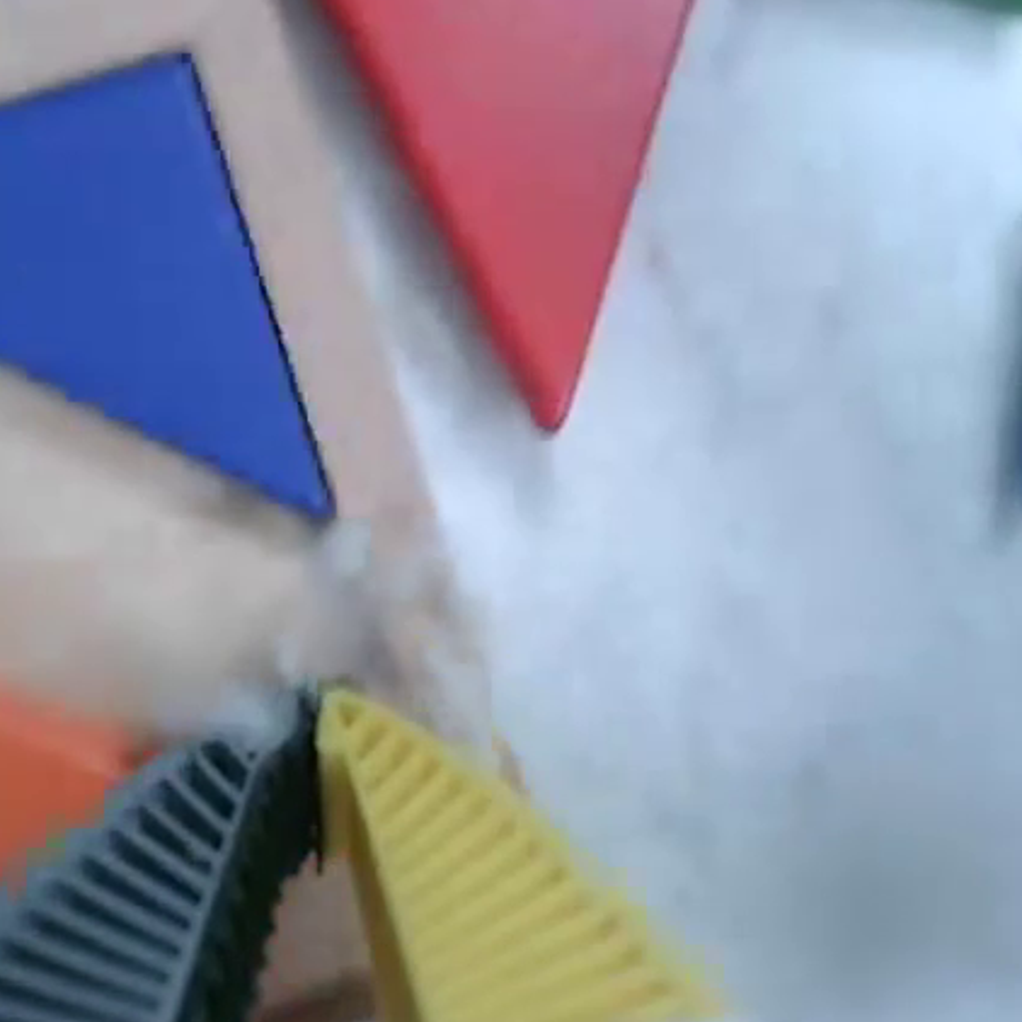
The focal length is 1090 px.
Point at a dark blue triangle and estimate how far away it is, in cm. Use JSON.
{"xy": [59, 250], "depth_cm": 10.9}
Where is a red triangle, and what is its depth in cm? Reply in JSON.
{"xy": [512, 110], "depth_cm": 11.0}
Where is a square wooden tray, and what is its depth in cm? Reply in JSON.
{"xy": [325, 299], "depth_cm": 11.3}
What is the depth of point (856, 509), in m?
0.129
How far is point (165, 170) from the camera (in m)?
0.109
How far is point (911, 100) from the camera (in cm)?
12.5
